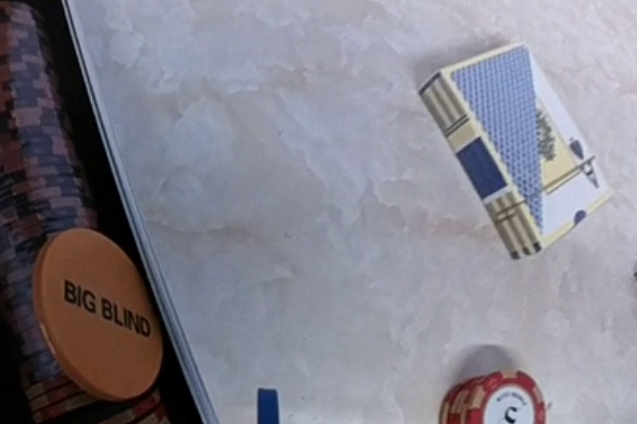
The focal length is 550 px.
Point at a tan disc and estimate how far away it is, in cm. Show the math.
Position in the image: (97, 318)
Endpoints: (65, 231), (127, 398)
Apparent size = sqrt((127 - 65)^2 + (398 - 231)^2) = 178 px
Real size ≈ 4.7 cm
Distance = focal length * real size / apparent size = 550 * 4.7 / 178 = 14.5 cm
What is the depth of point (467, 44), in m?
0.261
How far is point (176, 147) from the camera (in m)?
0.211
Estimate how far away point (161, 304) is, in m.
0.164
